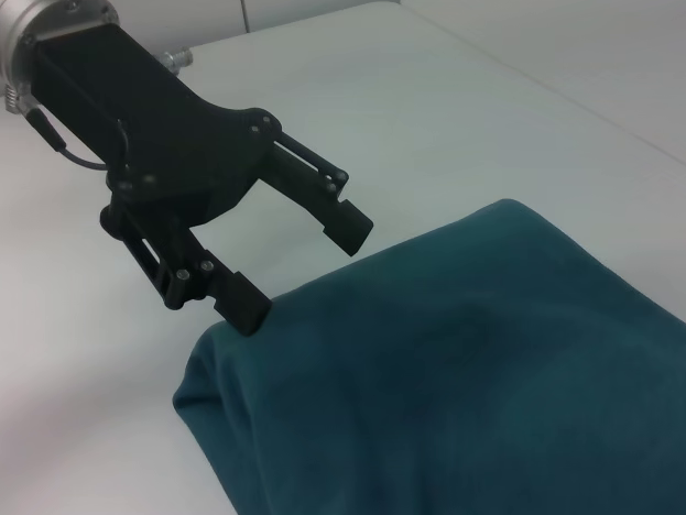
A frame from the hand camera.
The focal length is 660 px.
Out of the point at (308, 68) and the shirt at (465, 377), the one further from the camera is the point at (308, 68).
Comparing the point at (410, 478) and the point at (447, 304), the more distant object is the point at (447, 304).
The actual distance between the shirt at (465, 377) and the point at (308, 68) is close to 17 in.
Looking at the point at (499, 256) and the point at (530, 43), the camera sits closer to the point at (499, 256).
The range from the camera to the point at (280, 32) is 30 in.
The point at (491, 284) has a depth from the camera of 16 in.
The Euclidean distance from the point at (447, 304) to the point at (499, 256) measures 2 in.
